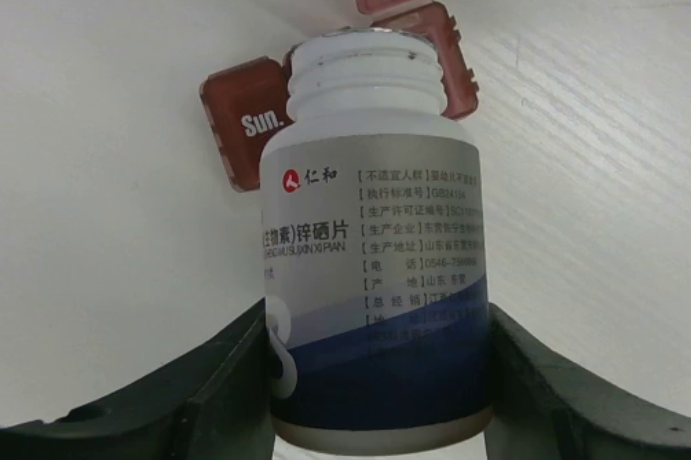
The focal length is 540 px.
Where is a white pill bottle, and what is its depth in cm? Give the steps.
Location: (373, 245)
Edge pixels: (362, 31), (385, 453)
Span in the image = √((385 − 362)² + (453 − 31)²) = 423 px
Actual span ≈ 8.3 cm
Distance from the camera = focal length × actual span / span in the image = 540 × 8.3 / 423 = 10.6 cm
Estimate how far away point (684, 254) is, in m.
0.20
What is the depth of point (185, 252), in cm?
19.9
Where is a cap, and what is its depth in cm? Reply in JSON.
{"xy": [245, 98], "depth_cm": 17.2}
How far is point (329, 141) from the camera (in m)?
0.10
